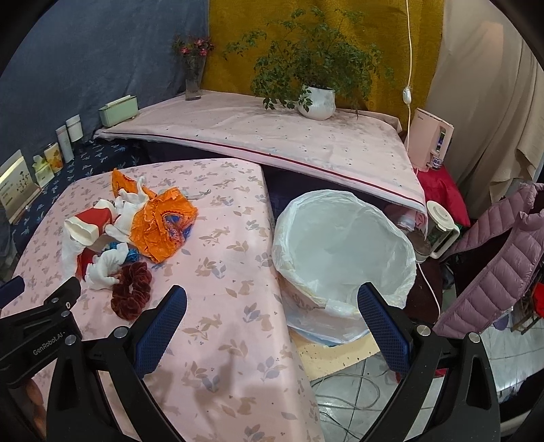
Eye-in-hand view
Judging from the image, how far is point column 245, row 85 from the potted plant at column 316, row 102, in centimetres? 59.1 centimetres.
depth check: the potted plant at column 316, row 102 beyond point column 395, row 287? Yes.
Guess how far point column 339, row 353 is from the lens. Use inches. 16.6 inches.
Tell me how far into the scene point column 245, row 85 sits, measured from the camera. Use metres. 1.032 metres.
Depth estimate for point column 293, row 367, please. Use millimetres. 211 millimetres.
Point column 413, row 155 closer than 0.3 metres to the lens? No.
